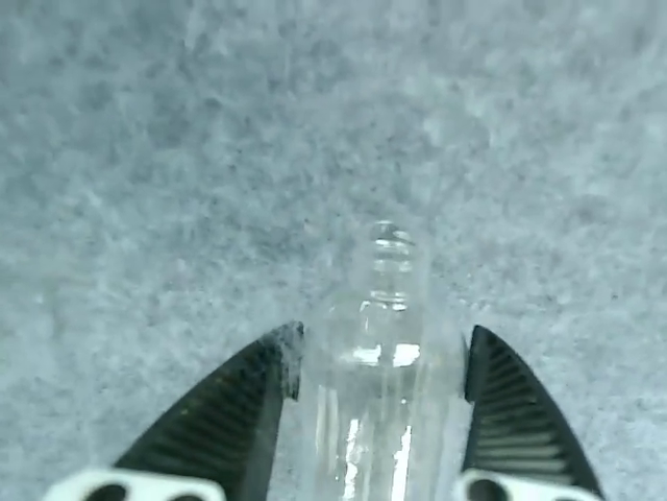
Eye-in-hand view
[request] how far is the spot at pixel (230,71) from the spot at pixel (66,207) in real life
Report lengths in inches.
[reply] ~2.3in.
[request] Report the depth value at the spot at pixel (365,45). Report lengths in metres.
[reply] ~0.106m.
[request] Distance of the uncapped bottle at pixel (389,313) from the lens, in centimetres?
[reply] ~12.6cm.
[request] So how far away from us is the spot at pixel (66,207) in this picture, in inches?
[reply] ~4.9in.
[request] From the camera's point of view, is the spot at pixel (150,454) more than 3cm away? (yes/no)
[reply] Yes.
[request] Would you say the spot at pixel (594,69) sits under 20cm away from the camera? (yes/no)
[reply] Yes.
